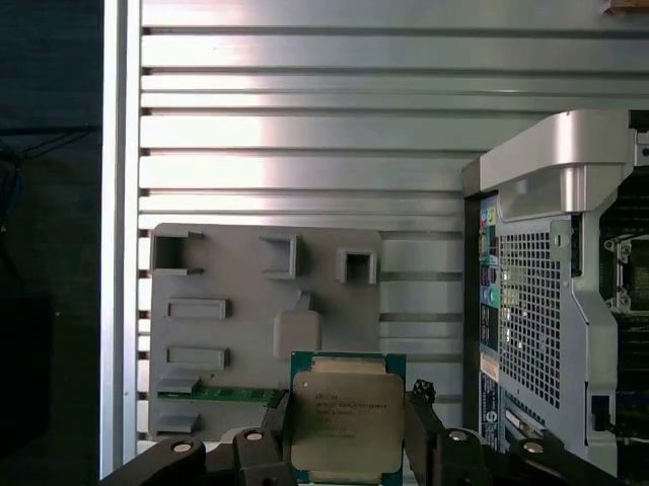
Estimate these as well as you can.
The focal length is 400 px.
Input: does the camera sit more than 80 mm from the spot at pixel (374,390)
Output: Yes.
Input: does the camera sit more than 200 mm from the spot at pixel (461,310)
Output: Yes.
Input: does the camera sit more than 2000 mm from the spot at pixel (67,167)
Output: No.
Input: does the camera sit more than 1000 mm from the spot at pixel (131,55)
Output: No.
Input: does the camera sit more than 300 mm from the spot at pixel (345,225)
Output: Yes.
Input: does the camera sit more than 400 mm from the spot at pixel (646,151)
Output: No.
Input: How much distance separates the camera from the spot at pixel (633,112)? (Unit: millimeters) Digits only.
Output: 217
